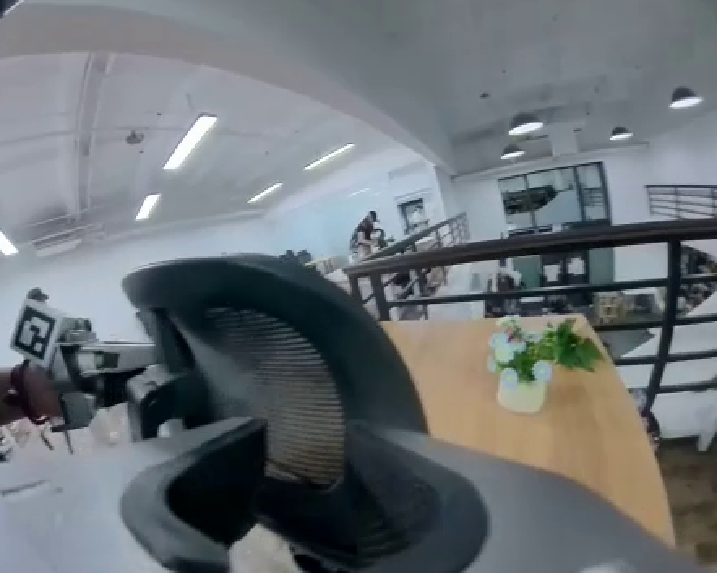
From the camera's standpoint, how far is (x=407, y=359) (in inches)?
31.83

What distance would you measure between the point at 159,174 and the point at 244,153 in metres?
1.795

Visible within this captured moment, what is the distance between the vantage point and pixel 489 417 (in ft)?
1.604

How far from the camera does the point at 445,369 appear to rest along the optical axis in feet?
2.321

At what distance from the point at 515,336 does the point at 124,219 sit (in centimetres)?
659.8

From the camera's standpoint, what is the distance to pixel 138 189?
3.623m

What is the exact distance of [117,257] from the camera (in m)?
3.692

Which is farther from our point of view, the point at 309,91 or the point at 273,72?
the point at 309,91

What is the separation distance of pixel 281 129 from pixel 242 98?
4.103 feet

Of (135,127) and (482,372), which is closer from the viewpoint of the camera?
(482,372)

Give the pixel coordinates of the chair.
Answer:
(274, 392)

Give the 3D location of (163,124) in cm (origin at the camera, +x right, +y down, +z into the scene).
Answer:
(-271.1, -246.6, 248.4)

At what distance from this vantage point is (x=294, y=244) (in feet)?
19.659

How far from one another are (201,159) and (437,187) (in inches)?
191.82

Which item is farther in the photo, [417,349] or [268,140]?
[268,140]

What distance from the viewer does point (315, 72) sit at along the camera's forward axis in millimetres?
1157

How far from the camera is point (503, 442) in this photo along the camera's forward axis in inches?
16.39

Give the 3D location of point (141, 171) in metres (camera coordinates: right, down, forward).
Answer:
(-3.879, -2.248, 3.195)
